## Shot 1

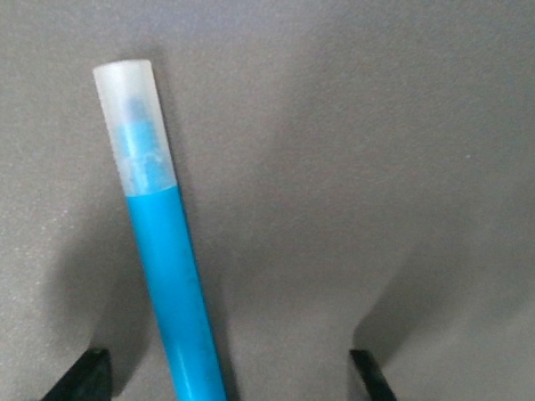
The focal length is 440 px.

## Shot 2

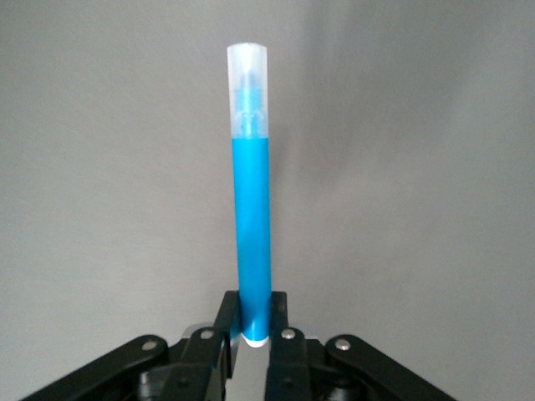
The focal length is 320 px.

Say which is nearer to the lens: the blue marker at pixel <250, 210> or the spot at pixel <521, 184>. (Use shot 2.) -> The blue marker at pixel <250, 210>.
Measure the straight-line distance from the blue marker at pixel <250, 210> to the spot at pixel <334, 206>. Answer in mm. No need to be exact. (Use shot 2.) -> 137 mm.
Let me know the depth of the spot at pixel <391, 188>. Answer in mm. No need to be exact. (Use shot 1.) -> 139 mm.
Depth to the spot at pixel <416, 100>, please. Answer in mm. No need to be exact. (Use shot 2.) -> 244 mm.
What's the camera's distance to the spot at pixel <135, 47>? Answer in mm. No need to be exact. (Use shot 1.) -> 121 mm.
